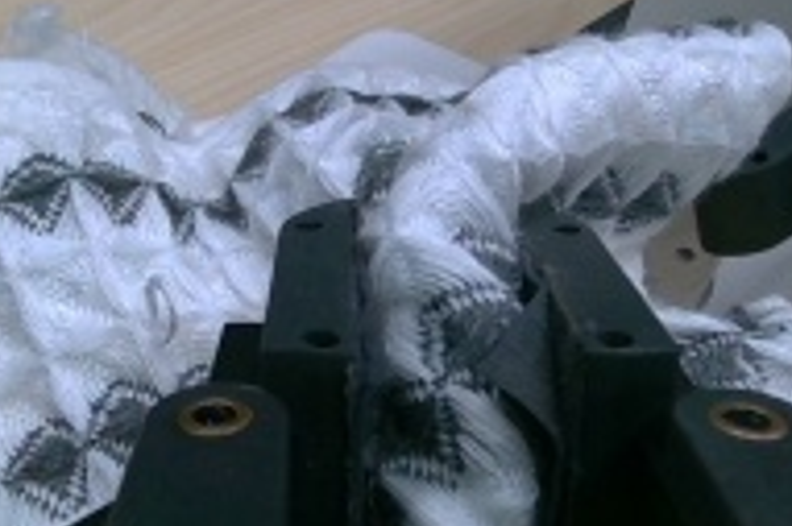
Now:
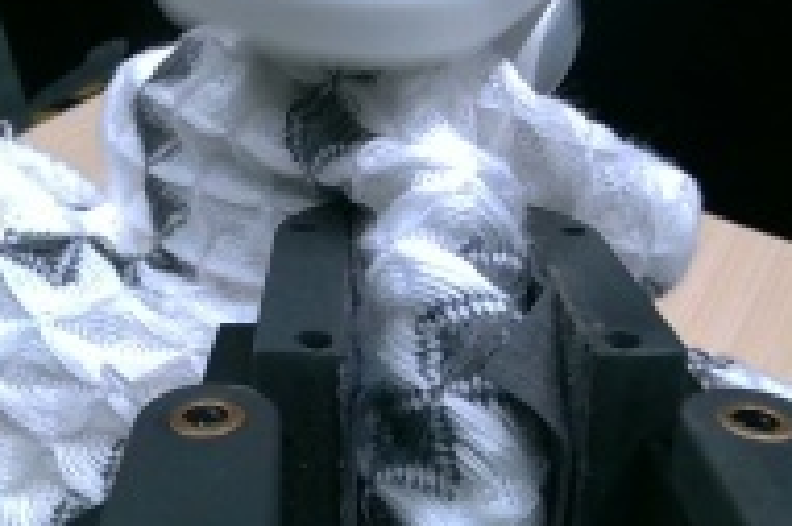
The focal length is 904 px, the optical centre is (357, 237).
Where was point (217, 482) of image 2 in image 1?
on the gripper
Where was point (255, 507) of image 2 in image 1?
on the gripper
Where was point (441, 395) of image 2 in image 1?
moved
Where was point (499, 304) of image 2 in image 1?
moved
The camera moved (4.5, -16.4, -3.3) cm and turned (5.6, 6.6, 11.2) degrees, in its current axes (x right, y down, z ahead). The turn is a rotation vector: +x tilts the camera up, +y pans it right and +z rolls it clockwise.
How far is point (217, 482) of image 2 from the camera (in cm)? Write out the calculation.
Match in image 1: it moves with the camera, so can't triangulate
Depth ≈ 6.3 cm
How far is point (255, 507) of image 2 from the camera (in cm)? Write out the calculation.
Match in image 1: it moves with the camera, so can't triangulate
Depth ≈ 6.0 cm
